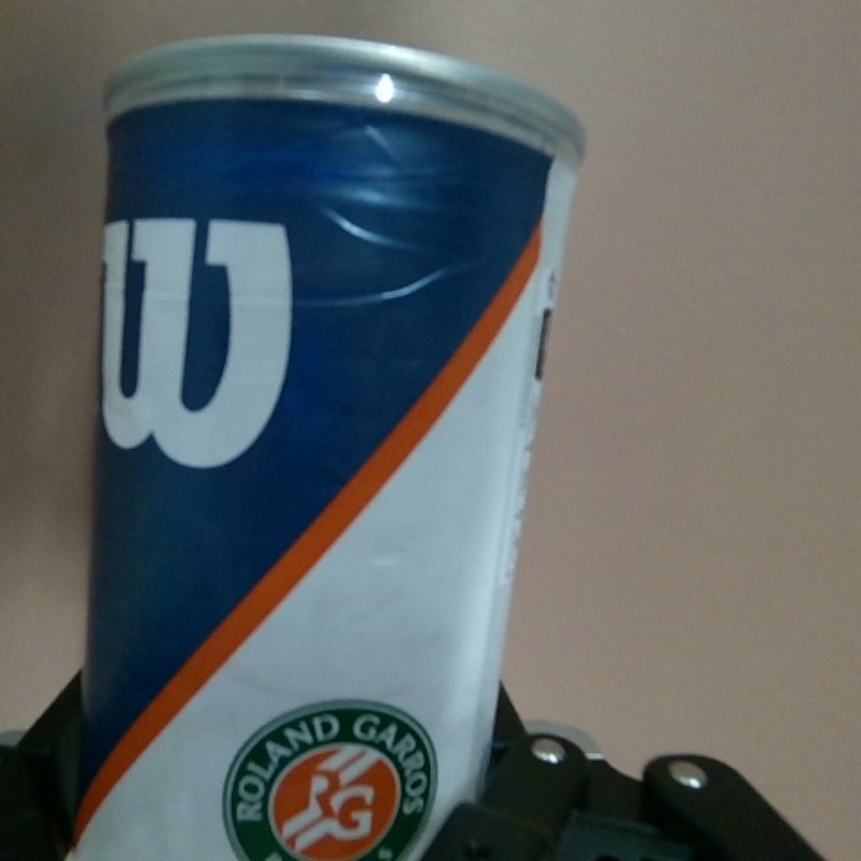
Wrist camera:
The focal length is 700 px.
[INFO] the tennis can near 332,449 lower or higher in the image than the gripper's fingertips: higher
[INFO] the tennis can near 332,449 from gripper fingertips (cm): 9.6
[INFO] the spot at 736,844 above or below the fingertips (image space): below
